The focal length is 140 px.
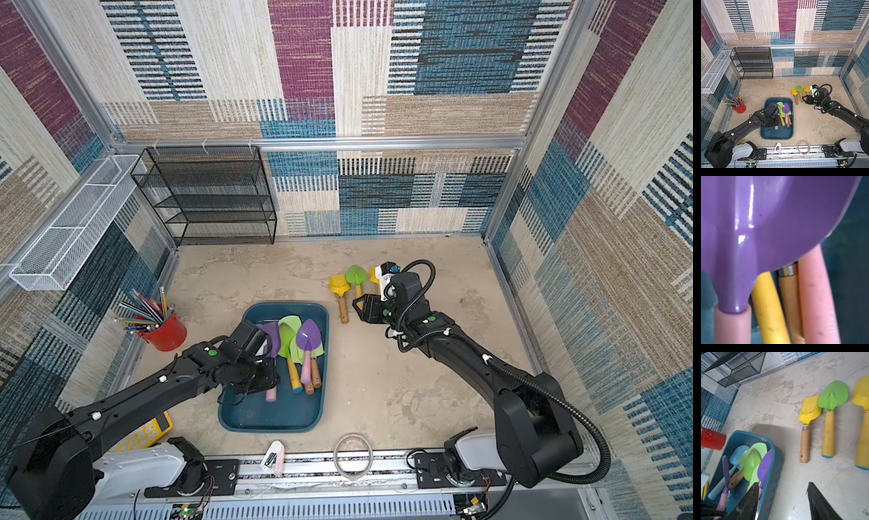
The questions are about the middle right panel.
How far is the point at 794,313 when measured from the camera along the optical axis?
5.53 inches

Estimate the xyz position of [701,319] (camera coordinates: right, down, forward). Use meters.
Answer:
(-0.075, 0.051, 0.113)

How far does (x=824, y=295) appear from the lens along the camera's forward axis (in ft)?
0.428

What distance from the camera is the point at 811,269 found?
135 mm

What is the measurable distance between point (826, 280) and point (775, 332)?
0.058 metres

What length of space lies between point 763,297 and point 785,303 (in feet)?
0.107

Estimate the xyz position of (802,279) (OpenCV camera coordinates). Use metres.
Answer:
(0.013, 0.016, 0.135)

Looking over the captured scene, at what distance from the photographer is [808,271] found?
0.442 ft

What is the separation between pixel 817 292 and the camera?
13.0 centimetres

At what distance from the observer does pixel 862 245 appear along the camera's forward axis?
0.553 ft

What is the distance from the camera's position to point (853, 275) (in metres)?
0.170

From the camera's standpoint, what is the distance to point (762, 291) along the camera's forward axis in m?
0.121

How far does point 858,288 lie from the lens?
0.167 meters

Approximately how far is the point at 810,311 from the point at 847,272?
6.7 centimetres

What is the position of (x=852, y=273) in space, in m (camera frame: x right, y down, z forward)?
(0.062, 0.013, 0.171)

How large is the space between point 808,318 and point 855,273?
2.77 inches
